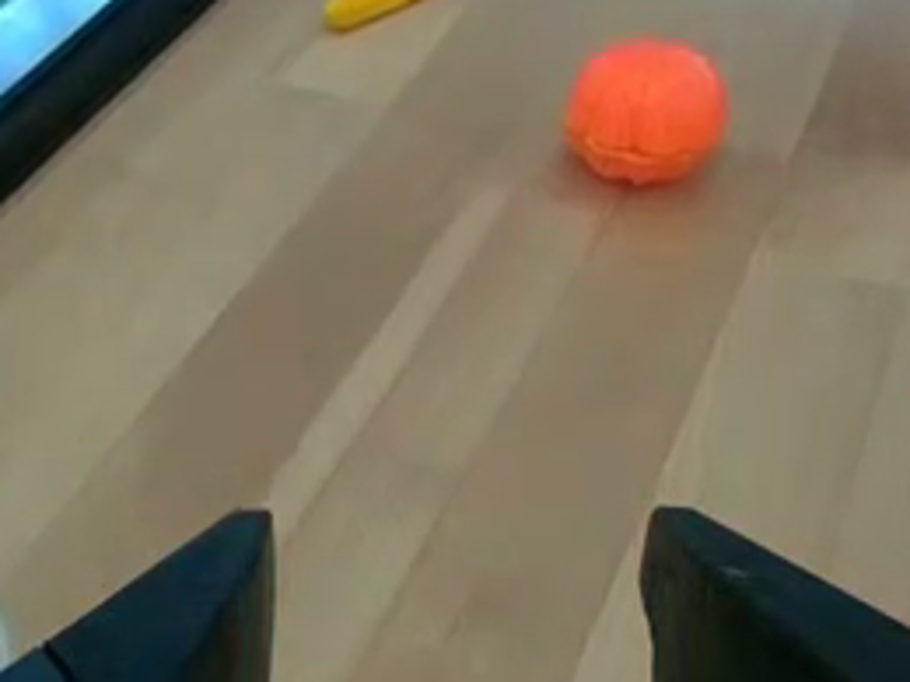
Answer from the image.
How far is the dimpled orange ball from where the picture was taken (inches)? 14.4 inches from the camera.
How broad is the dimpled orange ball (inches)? 2.0 inches or so.
